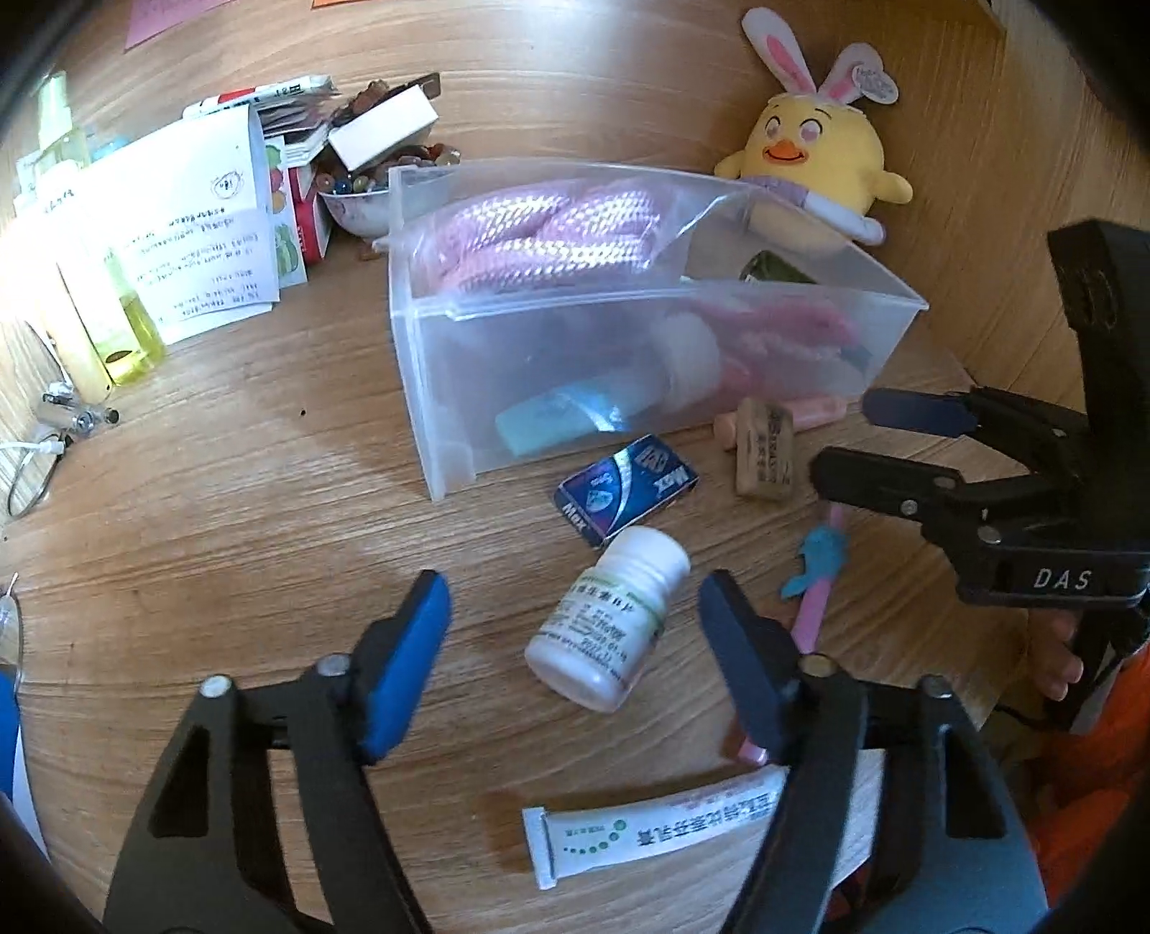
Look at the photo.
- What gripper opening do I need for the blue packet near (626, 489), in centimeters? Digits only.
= 2.8
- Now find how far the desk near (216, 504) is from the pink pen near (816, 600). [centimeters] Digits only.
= 23.2
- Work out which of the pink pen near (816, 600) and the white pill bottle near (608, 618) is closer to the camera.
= white pill bottle
